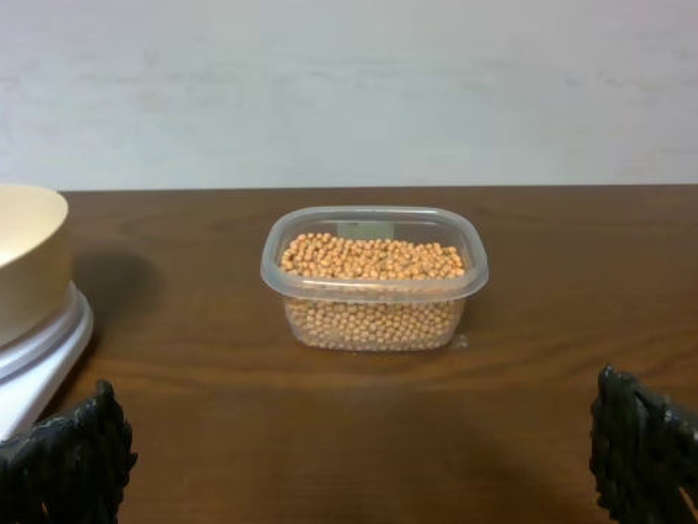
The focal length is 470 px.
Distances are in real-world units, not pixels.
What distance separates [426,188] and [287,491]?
0.44 metres

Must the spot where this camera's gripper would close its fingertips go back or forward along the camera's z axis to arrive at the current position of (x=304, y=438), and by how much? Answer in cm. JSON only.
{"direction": "forward", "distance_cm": 19.3}

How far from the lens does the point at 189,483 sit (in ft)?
0.86

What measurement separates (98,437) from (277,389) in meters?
0.24

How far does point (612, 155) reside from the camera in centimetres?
59.6

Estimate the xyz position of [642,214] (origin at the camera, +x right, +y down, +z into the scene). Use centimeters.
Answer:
(34.0, -5.5, 54.3)

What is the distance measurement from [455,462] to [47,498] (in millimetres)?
239

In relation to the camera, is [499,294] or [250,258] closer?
[499,294]

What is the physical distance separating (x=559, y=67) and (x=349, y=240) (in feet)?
1.15

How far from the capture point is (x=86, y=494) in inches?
3.34

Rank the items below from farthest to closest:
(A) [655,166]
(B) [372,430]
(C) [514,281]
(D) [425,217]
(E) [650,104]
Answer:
(A) [655,166]
(E) [650,104]
(C) [514,281]
(D) [425,217]
(B) [372,430]

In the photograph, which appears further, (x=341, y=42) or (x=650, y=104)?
(x=650, y=104)

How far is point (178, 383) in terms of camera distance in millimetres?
327

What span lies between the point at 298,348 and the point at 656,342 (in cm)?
27.4

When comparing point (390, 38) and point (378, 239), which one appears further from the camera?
point (390, 38)

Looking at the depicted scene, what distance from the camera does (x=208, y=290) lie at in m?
0.42

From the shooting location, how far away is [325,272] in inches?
13.62

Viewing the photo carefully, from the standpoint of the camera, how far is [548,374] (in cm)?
33.1

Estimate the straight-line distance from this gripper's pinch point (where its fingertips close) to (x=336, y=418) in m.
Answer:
0.22

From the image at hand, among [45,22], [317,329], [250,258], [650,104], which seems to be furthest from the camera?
[650,104]

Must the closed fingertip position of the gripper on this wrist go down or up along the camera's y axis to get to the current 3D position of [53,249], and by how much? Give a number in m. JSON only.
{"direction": "up", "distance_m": 0.042}

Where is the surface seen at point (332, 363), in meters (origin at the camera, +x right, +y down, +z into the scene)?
(-0.012, 0.073, 0.342)

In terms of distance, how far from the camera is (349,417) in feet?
0.99

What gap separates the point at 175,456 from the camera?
27.9cm

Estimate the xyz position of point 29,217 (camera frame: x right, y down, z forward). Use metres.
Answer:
(-0.245, -0.034, 0.360)

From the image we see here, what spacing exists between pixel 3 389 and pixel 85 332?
0.213ft

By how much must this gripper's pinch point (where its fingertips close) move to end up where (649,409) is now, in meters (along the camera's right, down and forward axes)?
(0.049, -0.010, -0.019)
